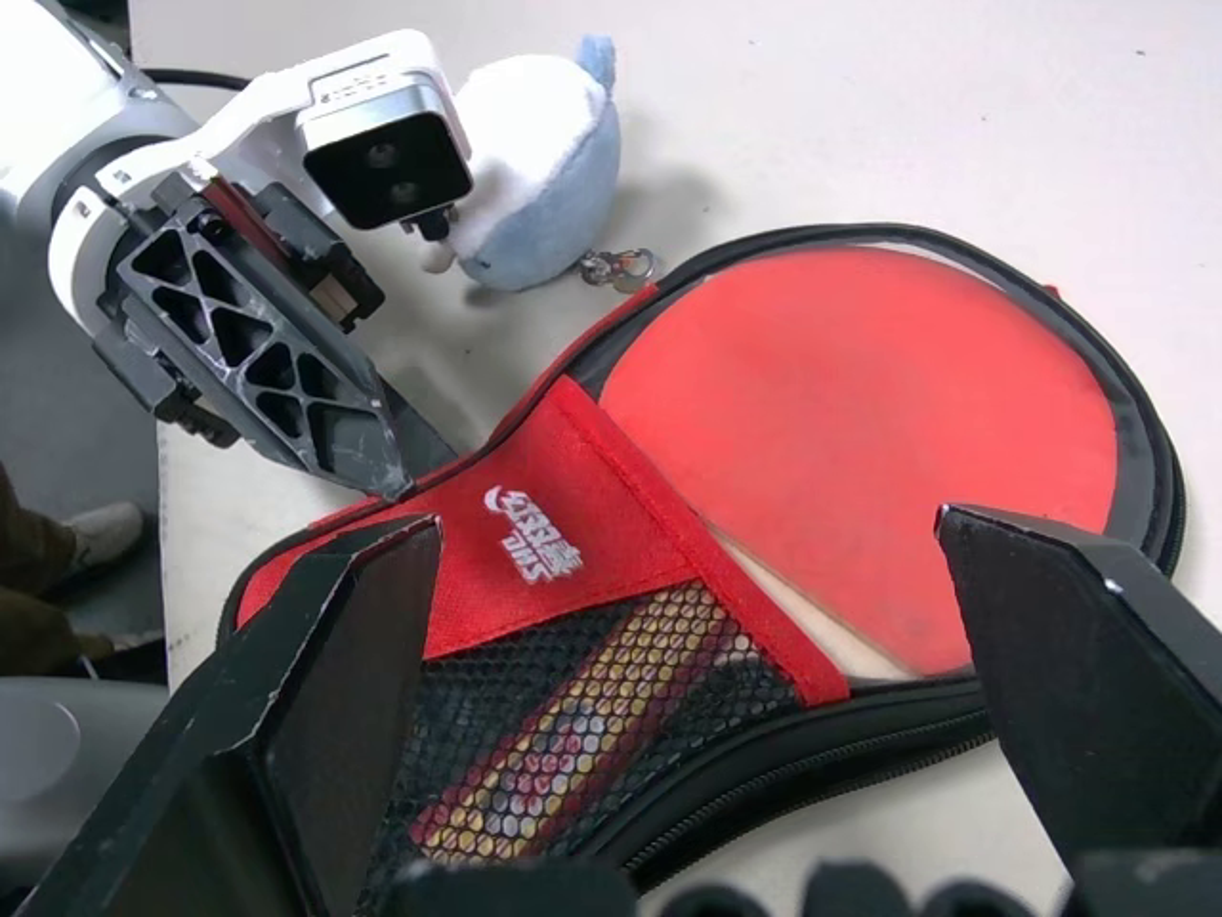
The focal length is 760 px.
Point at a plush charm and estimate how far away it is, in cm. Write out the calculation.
Pixel: (541, 123)
Opposite edges: (507, 289), (552, 56)
Span in the image = sqrt((552 - 507)**2 + (289 - 56)**2) = 237 px
Physical span ~ 8.3 cm
Distance = focal length * physical span / span in the image = 760 * 8.3 / 237 = 26.6 cm
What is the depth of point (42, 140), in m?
0.193
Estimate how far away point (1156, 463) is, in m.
0.215
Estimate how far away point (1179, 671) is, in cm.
6.2
